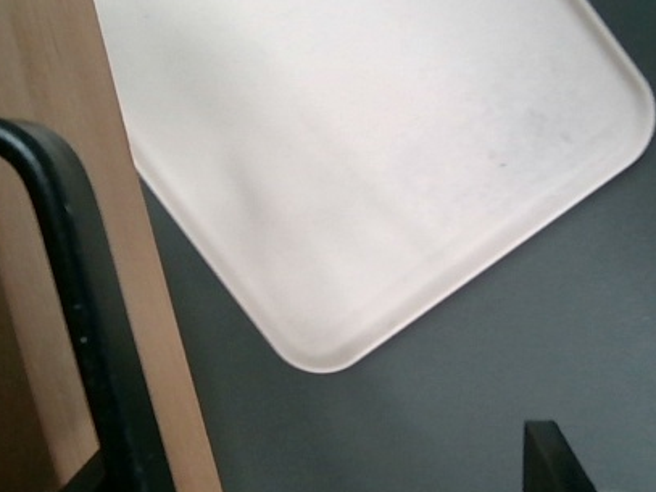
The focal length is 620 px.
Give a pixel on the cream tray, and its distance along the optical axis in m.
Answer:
[336,75], 0.368 m

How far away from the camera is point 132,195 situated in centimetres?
21.8

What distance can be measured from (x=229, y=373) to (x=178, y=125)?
0.16 meters

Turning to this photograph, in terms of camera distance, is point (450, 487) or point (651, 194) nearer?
point (651, 194)

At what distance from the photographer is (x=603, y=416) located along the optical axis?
14.82 inches

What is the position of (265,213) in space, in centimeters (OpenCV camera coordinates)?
(-3.8, -2.0, 38.8)

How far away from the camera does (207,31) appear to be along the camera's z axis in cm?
37.6

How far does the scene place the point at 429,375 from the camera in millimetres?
390

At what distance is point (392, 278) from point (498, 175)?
0.09 m

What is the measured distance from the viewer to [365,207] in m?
0.38

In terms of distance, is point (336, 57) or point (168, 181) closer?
point (336, 57)

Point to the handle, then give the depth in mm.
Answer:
[78, 283], 119 mm

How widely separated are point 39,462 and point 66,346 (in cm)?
3.2

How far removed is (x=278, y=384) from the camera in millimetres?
407

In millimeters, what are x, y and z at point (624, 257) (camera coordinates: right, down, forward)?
(177, 7, 359)

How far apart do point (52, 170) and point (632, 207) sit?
328 mm

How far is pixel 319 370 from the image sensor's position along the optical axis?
39.8 centimetres

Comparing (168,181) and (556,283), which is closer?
(556,283)

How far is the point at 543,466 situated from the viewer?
117 millimetres
